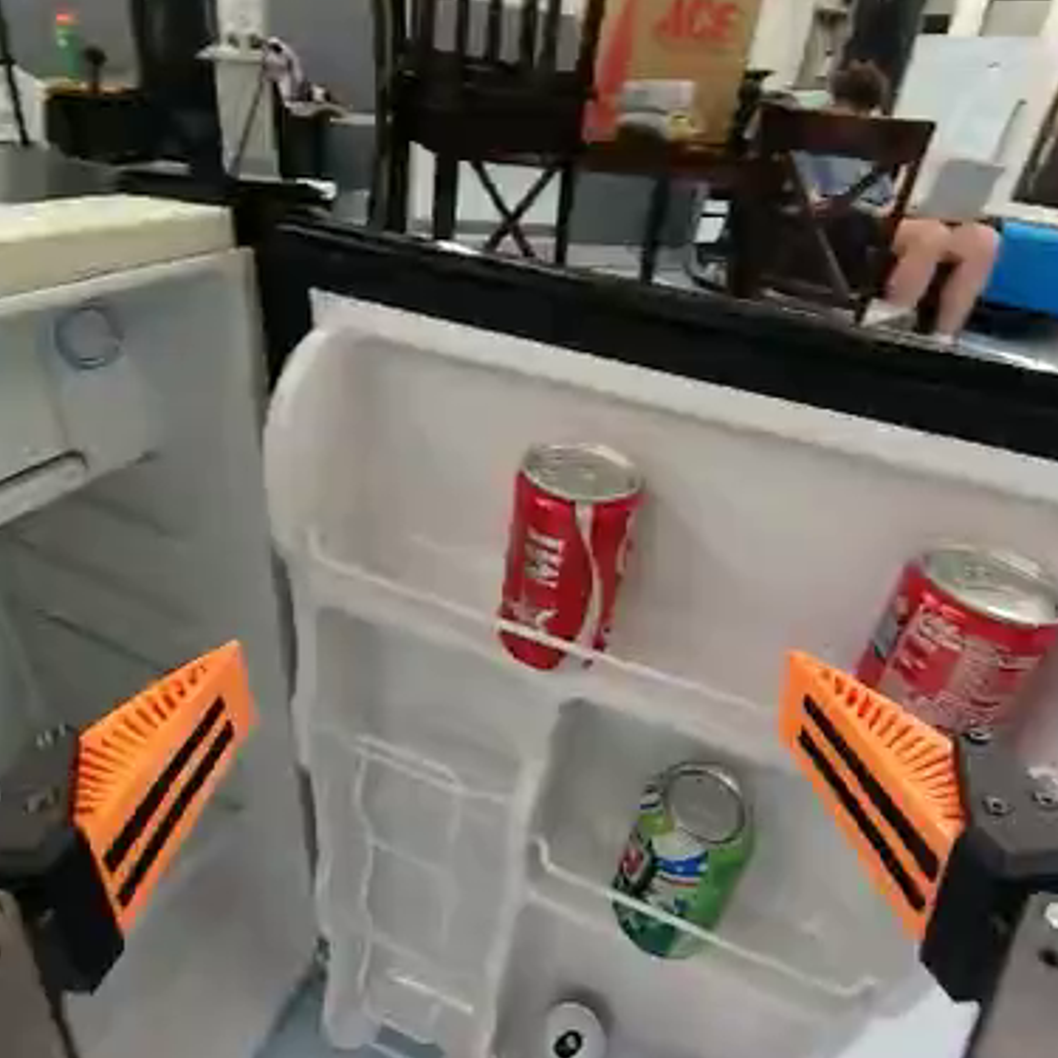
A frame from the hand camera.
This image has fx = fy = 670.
Toward the green can at (686, 859), how far does the red can at (568, 551) need to go in each camera direction: left/right, up/down, forward/back? No need to be exact. 7 cm right, then 17 cm down, then 7 cm forward
In the robot's view, is the red can at (568, 551) narrower than 8 cm? yes
